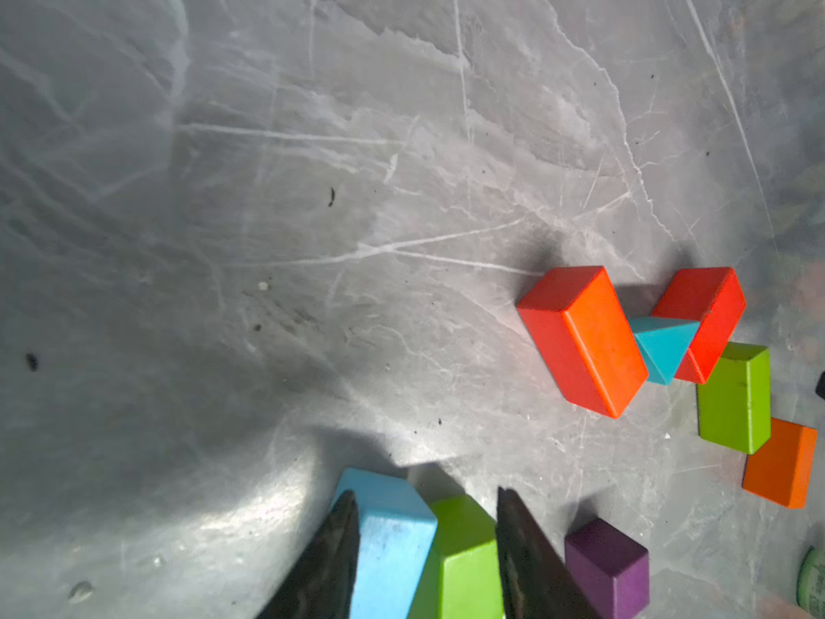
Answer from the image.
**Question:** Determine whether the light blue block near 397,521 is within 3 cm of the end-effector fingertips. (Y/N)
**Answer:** Y.

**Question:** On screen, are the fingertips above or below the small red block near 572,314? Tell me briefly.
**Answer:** The fingertips appear below the small red block near 572,314 in the photo.

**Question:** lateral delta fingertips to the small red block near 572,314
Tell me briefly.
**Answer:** Should be 5.4 cm right.

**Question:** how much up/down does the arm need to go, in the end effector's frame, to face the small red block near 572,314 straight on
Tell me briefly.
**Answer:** Nudge it 2.4 cm up.

